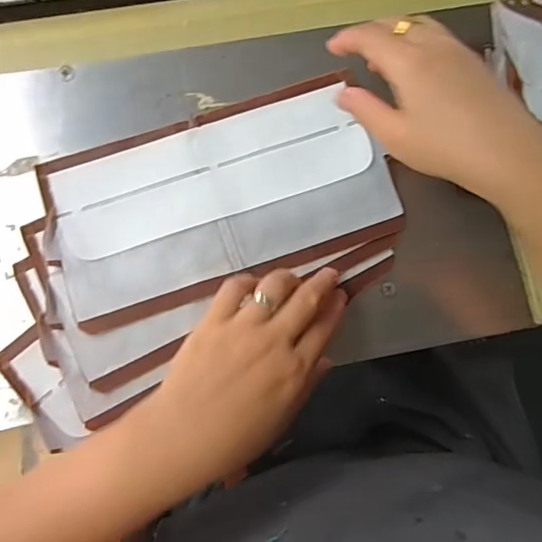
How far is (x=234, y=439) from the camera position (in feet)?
0.818

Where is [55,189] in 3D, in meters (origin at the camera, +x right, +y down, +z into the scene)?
(-0.146, -0.055, 0.339)

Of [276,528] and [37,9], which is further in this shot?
[37,9]

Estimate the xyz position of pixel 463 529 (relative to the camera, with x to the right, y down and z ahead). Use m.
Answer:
(0.086, 0.115, 0.222)

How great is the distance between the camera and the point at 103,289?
320 mm

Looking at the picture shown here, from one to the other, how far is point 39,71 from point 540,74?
1.108 ft

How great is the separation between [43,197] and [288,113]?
0.584ft

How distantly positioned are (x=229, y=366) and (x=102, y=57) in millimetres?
248

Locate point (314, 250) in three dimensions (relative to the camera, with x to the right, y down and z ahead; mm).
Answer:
(29, -14, 336)

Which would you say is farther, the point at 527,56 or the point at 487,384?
the point at 487,384

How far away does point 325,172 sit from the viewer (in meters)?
0.340

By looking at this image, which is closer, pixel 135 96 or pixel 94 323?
pixel 94 323

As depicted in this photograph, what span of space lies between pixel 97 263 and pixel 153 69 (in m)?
0.147

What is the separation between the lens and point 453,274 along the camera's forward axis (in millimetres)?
342

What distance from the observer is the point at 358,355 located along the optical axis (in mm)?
329

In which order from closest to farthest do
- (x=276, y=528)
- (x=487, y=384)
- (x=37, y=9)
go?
1. (x=276, y=528)
2. (x=37, y=9)
3. (x=487, y=384)

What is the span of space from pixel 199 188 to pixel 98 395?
149 millimetres

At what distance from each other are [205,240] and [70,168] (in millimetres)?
108

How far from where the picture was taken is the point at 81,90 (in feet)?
1.166

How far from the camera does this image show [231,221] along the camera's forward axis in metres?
0.332

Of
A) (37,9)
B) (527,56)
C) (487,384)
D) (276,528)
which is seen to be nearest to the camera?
(276,528)

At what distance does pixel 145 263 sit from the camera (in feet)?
1.063

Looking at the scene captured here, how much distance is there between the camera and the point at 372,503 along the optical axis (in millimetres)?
251
